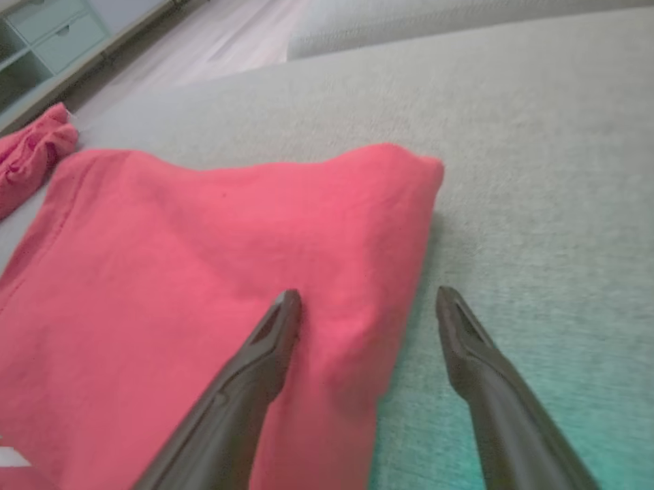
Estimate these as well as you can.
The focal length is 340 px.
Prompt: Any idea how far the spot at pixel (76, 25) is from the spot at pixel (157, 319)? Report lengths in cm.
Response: 250.3 centimeters

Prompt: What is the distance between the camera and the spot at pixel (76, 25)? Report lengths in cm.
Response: 193.4 centimeters

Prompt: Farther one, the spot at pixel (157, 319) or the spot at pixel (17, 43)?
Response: the spot at pixel (17, 43)

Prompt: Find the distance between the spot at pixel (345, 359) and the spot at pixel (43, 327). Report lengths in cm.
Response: 13.4 centimeters

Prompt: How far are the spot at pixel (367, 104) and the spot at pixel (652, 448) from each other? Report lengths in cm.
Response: 22.6 centimeters

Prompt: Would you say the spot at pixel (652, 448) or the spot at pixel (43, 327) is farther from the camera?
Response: the spot at pixel (43, 327)

